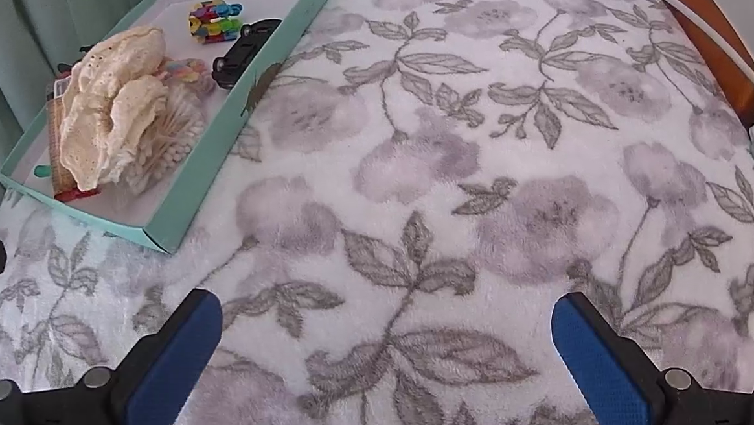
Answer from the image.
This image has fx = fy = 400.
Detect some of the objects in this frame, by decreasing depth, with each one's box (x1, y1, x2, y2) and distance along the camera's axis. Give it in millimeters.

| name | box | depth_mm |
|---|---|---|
| colorful plastic toy | [188, 0, 243, 43] | 308 |
| black toy car | [212, 19, 281, 90] | 253 |

